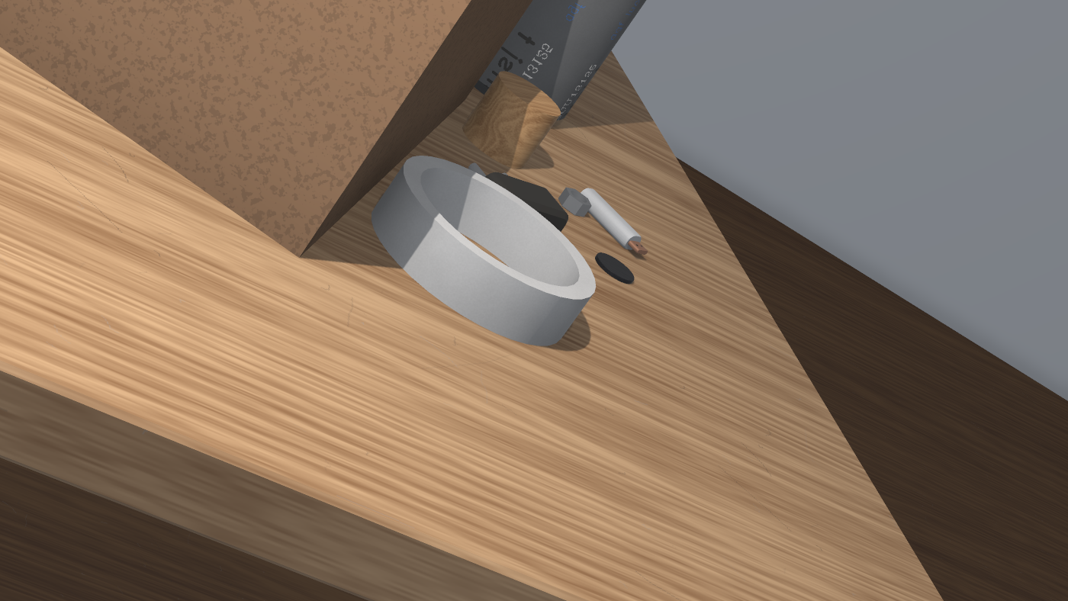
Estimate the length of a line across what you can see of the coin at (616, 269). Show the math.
Real size ≈ 2.0 cm
Edges: (596, 254), (632, 281)
Size in the image = √((632 - 596)² + (281 - 254)²) = 45 px
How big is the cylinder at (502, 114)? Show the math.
Real size ≈ 3.4 cm
Edges: (480, 99), (541, 140)
Size in the image = √((541 - 480)² + (140 - 99)²) = 73 px
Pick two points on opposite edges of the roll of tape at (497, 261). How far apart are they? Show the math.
Real size ≈ 9.0 cm
Edges: (388, 187), (577, 316)
Size in the image = √((577 - 388)² + (316 - 187)²) = 229 px
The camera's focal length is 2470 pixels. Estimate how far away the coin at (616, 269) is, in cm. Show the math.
Depth = focal length × real size / size in the image = 2470 × 2.0 / 45 = 109.8 cm
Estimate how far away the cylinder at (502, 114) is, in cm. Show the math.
Depth = focal length × real size / size in the image = 2470 × 3.4 / 73 = 115.0 cm
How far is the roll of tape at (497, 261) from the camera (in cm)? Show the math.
Depth = focal length × real size / size in the image = 2470 × 9.0 / 229 = 97.1 cm
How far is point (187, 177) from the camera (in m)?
0.907
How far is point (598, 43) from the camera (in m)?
1.210
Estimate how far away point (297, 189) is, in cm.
90.0
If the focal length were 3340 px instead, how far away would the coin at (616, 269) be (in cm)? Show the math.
Depth = focal length × real size / size in the image = 3340 × 2.0 / 45 = 148.4 cm
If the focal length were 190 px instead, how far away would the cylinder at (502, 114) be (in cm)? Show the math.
Depth = focal length × real size / size in the image = 190 × 3.4 / 73 = 8.8 cm
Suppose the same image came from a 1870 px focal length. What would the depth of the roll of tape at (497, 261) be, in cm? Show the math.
Depth = focal length × real size / size in the image = 1870 × 9.0 / 229 = 73.5 cm
